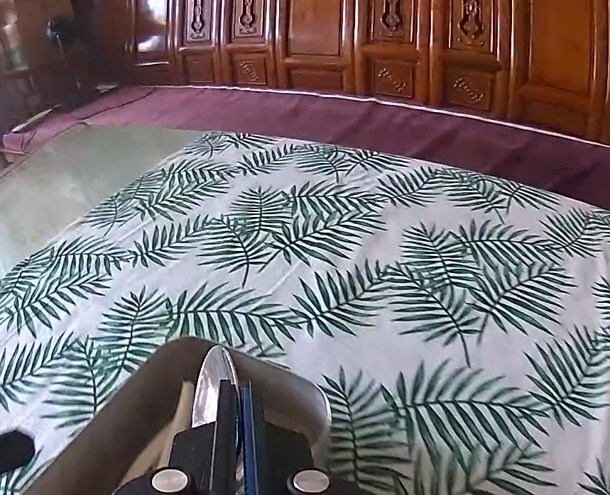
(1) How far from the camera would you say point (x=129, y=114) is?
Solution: 125.6 centimeters
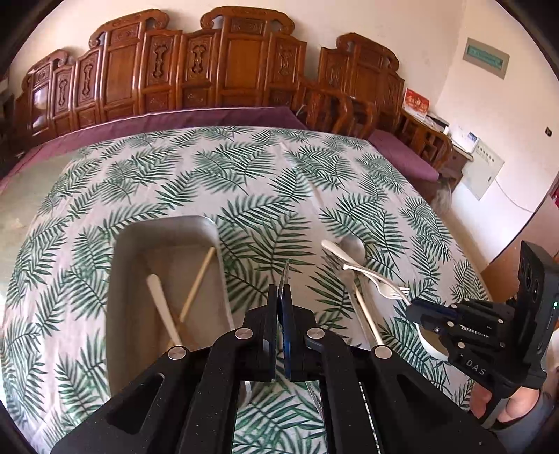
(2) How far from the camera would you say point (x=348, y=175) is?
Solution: 46.8 centimeters
